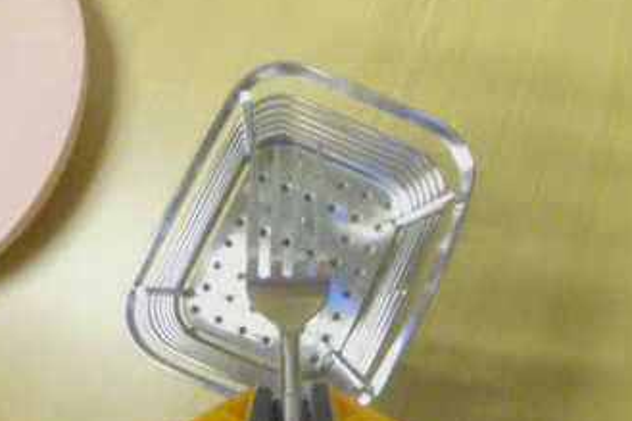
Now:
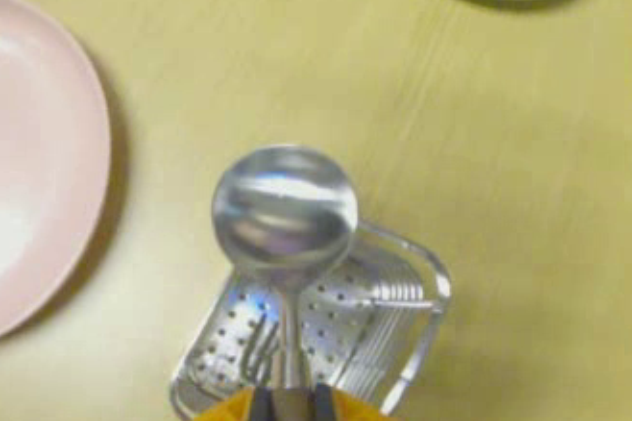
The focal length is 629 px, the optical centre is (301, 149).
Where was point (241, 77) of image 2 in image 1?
out of view
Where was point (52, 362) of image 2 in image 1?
[30, 306]
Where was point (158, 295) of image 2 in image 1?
[146, 225]
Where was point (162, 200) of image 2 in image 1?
[150, 119]
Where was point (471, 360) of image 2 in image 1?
[515, 294]
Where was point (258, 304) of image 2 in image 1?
[258, 232]
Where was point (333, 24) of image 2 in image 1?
out of view
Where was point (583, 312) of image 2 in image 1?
out of view
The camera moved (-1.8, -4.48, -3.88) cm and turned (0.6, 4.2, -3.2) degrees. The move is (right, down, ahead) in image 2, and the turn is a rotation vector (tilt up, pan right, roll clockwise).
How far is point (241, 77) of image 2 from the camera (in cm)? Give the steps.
Match in image 1: out of view, so can't triangulate
Depth by eye ≈ 32.6 cm
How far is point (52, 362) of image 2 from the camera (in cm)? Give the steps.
Match in image 1: (30, 306)
Lens distortion: too large to triangulate
Depth by eye ≈ 27.6 cm
